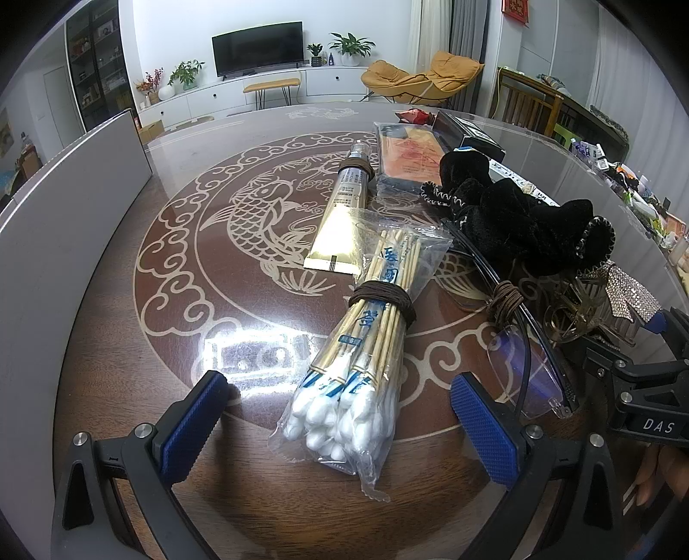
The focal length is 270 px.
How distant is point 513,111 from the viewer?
4.760 feet

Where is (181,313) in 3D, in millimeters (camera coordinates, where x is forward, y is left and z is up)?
(137, 92, -9)

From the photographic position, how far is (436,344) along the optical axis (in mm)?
127

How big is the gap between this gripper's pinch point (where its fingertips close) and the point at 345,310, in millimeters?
30

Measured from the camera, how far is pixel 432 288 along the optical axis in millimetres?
148

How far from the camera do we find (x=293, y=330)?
13.2 cm

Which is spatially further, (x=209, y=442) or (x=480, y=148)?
(x=480, y=148)

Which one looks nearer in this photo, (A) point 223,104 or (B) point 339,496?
(B) point 339,496

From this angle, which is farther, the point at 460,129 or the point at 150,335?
the point at 460,129

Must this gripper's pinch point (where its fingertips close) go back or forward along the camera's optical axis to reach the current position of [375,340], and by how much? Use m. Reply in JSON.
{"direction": "back", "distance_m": 0.037}

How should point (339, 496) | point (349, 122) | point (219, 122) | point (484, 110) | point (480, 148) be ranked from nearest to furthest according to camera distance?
point (339, 496) → point (480, 148) → point (349, 122) → point (219, 122) → point (484, 110)

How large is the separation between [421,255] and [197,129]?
0.477m

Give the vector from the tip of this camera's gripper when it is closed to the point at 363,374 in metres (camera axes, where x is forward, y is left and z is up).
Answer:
(-0.047, -0.009, 0.010)

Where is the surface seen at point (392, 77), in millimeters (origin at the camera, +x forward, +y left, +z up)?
(1556, -436, 1775)

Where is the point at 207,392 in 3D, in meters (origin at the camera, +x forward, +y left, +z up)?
(0.090, 0.051, -0.037)

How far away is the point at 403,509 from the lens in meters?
0.082

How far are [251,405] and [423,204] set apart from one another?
18.6cm

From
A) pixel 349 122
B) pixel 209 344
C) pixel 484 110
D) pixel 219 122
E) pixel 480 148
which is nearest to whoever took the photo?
pixel 209 344

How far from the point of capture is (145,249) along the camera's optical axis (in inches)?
6.78

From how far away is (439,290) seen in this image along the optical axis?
0.146 meters

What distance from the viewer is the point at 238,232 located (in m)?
0.177

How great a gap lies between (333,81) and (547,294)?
9.322 feet

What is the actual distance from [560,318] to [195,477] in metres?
0.223

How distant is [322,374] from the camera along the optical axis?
86mm

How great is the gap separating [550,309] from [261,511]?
196 mm

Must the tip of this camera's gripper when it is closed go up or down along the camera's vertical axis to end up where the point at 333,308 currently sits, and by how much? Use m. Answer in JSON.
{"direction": "up", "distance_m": 0.029}

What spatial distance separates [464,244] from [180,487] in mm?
194
